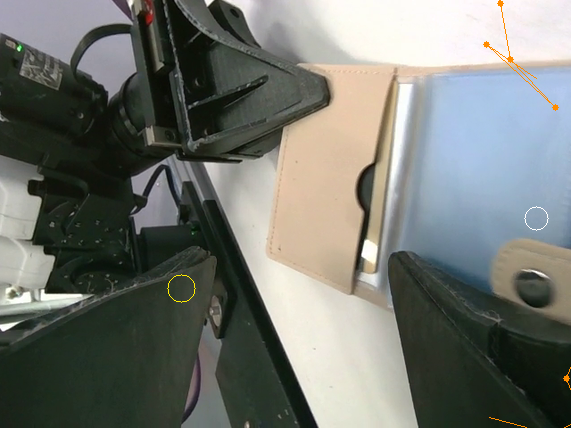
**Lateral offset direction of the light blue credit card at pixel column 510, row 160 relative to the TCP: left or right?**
Right, I think.

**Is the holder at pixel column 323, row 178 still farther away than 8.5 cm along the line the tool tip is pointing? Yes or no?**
no

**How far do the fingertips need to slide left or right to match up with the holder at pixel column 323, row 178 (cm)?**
It comes to 1.1 cm to the right.

